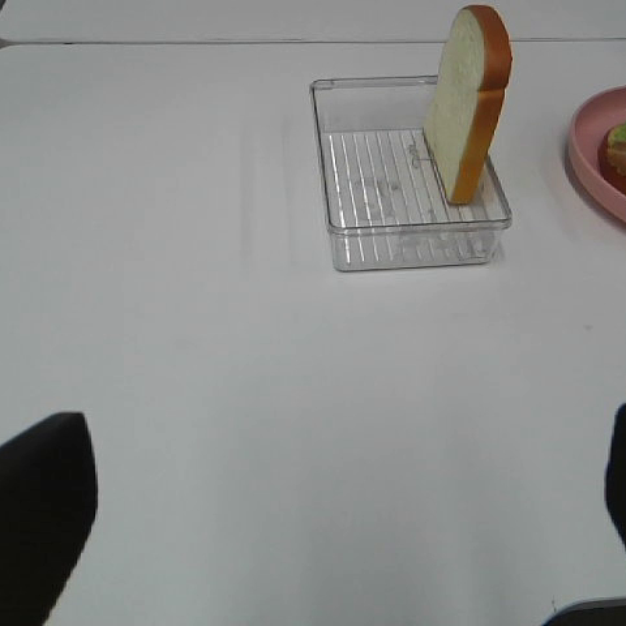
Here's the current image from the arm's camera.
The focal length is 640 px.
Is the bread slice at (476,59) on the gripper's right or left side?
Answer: right
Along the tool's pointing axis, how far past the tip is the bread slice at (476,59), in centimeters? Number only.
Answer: 38.2
